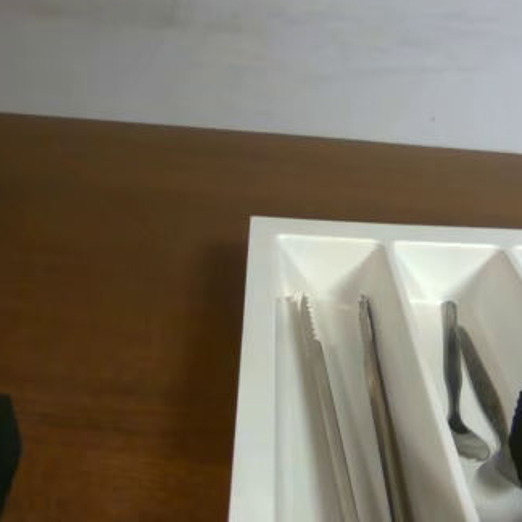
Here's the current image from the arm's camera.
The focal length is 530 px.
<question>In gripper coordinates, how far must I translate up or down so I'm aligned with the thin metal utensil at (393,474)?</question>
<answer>14.9 cm down.</answer>
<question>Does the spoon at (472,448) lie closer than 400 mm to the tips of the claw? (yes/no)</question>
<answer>Yes.</answer>
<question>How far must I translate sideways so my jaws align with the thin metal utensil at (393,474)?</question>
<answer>6.3 cm right.</answer>
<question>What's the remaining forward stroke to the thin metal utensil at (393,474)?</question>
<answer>About 10.9 cm.</answer>
